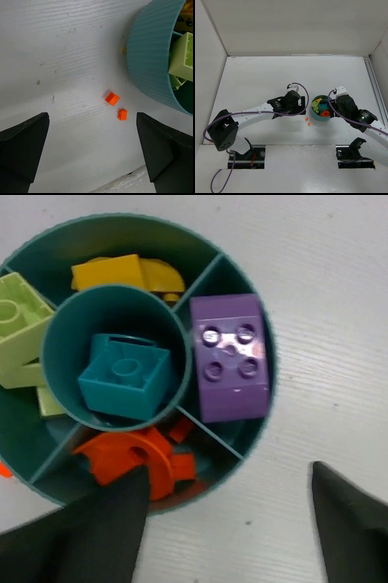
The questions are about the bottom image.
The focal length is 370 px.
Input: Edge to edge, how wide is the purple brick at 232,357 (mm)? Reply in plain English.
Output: For the purple brick at 232,357, the width is 32 millimeters.
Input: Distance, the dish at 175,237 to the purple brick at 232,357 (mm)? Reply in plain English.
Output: Going straight from the dish at 175,237 to the purple brick at 232,357 covers 74 millimeters.
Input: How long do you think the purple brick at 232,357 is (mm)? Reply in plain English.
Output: Along its longest axis, the purple brick at 232,357 measures 60 millimeters.
